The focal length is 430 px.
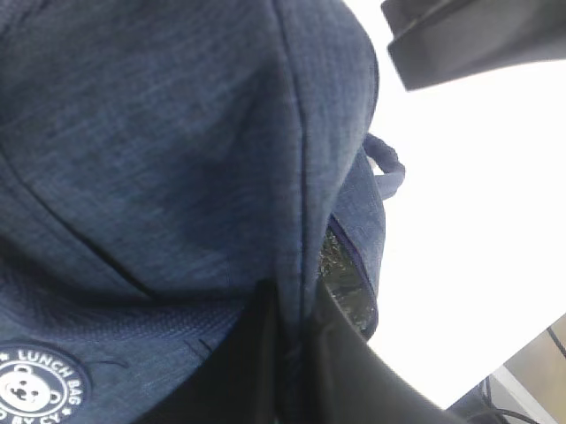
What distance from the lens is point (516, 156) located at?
1.155 ft

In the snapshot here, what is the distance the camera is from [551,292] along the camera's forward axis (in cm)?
36.7

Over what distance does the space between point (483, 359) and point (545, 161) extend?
17.0 centimetres

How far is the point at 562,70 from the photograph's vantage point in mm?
352

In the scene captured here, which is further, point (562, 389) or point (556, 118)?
point (562, 389)

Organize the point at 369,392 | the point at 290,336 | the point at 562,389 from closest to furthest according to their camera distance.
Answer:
the point at 369,392 → the point at 290,336 → the point at 562,389

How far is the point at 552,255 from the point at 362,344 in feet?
1.141

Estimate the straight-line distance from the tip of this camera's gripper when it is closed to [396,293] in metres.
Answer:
0.246

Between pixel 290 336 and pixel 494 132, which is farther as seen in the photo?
pixel 494 132

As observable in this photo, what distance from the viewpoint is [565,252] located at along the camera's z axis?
0.367m

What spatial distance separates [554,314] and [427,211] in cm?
14.7

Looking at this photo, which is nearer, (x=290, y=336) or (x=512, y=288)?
(x=290, y=336)

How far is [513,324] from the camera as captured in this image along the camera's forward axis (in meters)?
0.365

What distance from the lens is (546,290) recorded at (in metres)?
0.367

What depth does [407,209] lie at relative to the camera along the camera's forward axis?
13.46 inches

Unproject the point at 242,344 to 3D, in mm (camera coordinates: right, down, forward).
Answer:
(-8, 28, 85)

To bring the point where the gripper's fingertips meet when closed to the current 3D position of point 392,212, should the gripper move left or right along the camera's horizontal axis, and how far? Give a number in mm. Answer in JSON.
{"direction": "right", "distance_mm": 83}

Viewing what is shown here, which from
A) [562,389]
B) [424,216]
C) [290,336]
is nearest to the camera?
[290,336]

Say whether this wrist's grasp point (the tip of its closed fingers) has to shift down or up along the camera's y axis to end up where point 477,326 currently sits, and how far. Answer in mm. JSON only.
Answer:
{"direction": "down", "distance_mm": 71}

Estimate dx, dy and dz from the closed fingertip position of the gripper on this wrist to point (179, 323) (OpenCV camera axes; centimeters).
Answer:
(-3.3, 0.1, 0.6)

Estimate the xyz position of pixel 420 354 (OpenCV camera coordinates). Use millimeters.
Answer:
(111, 127, 353)

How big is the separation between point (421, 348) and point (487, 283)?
76 millimetres

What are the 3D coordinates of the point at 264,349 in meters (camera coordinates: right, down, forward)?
(-0.003, 0.029, 0.084)

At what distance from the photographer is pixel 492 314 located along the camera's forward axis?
361 mm

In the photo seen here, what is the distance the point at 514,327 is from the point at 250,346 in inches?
13.93

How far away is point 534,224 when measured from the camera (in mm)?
360

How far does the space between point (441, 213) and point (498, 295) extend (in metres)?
0.086
